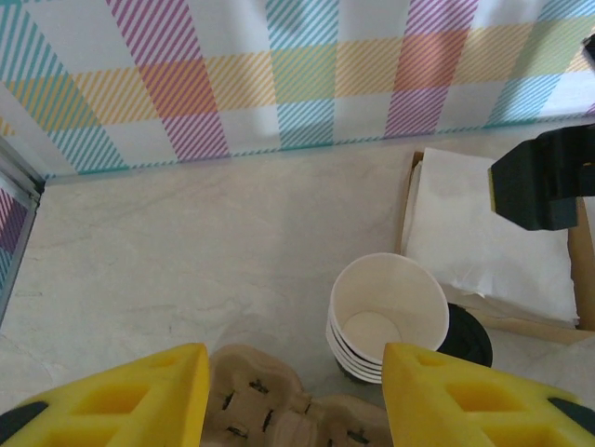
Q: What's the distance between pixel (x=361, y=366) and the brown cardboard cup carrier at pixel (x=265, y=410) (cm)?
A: Approximately 14.5 cm.
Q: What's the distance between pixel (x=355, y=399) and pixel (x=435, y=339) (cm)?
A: Approximately 11.8 cm.
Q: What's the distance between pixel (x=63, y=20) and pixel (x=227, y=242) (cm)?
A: Approximately 32.6 cm.
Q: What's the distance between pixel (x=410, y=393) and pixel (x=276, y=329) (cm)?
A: Approximately 39.0 cm.
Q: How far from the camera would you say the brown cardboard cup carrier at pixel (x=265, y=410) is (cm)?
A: Approximately 37.4 cm.
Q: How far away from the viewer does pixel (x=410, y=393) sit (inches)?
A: About 2.9 in from the camera.
